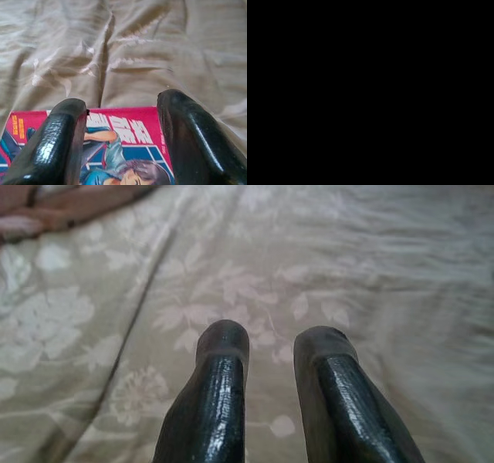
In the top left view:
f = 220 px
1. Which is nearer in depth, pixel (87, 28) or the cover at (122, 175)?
The cover at (122, 175) sits closer.
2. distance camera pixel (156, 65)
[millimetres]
Around 313 millimetres.
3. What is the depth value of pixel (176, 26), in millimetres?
Its depth is about 360 millimetres.
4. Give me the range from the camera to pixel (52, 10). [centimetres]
The depth is 41.3 centimetres.
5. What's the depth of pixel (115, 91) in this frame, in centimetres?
29.7 centimetres, roughly.
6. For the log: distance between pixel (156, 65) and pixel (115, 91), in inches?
2.8 inches
